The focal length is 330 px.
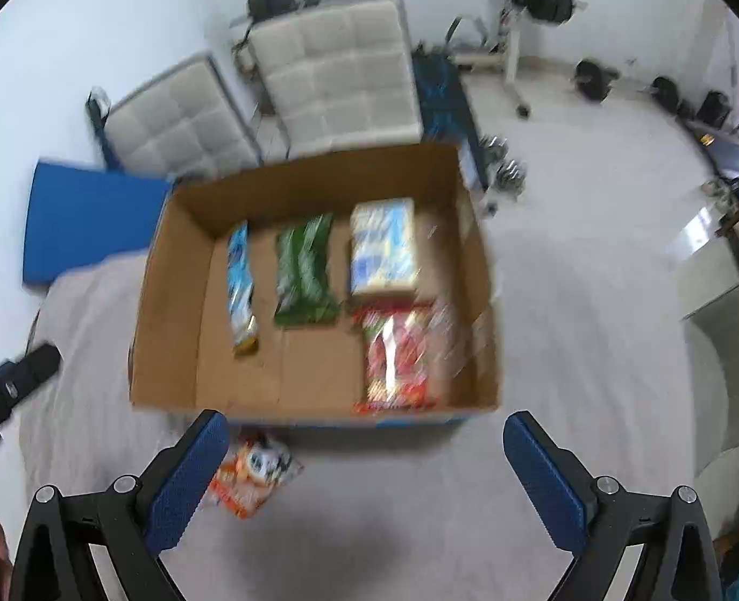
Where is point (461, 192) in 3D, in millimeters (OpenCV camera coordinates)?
(92, -109, 310)

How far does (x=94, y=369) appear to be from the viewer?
1.309 ft

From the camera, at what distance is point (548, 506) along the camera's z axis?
6.8 centimetres

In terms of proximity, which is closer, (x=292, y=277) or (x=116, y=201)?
(x=292, y=277)

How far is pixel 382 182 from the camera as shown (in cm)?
36.2

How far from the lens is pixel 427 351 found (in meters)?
0.335

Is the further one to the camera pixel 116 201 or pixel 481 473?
pixel 116 201

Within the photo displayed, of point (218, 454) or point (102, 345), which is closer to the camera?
point (218, 454)

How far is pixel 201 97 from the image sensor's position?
66.6 cm

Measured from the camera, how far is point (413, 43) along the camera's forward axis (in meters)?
1.492

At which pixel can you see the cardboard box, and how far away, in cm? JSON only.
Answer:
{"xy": [169, 377], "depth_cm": 32.0}

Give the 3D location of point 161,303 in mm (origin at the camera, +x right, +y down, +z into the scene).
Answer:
(-237, 0, 326)

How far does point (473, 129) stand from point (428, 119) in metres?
0.192

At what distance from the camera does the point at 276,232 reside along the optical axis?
42.2cm

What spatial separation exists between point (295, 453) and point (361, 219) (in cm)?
26.4

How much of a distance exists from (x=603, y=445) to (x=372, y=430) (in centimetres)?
26.1

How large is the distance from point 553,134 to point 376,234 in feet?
5.197

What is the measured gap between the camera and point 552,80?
60.42 inches
